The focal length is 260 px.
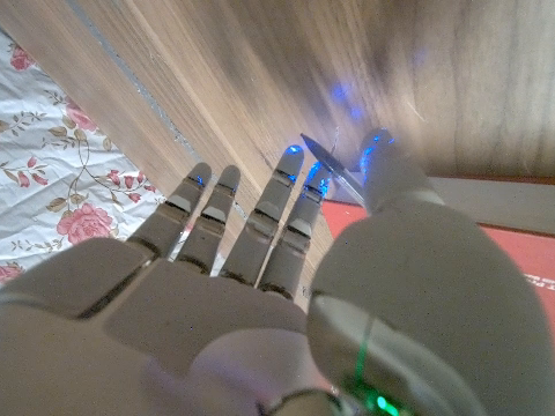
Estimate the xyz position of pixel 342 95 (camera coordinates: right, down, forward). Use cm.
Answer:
(3.9, -6.4, 16.6)

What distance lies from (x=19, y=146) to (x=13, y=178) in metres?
0.050

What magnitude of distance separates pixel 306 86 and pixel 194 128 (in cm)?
15.5

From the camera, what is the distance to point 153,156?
414 millimetres

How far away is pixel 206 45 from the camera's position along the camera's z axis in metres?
0.191

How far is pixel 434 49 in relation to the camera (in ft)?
0.418

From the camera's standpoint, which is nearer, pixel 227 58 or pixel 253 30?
pixel 253 30

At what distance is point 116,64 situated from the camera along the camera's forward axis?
0.887 ft

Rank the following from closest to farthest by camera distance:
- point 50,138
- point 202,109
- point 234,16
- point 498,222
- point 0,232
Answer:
point 498,222
point 234,16
point 202,109
point 0,232
point 50,138

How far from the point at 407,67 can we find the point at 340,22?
0.040m

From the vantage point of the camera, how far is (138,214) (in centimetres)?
52.1

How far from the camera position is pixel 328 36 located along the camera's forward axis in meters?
0.146

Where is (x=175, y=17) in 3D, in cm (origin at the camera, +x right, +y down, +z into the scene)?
(-7.5, -12.8, 18.7)

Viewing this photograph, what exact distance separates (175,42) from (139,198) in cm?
39.4

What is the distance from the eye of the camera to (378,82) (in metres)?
0.150

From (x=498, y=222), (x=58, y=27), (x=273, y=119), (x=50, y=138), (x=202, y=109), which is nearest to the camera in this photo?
(x=498, y=222)

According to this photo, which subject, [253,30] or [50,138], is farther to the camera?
[50,138]

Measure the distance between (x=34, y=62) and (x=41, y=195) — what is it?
201 mm

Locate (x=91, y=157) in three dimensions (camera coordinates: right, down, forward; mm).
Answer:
(-351, -88, 459)

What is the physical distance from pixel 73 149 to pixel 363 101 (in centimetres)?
50.3

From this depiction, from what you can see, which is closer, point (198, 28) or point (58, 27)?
point (198, 28)

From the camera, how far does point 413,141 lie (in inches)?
6.51

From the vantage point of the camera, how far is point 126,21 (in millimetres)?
214
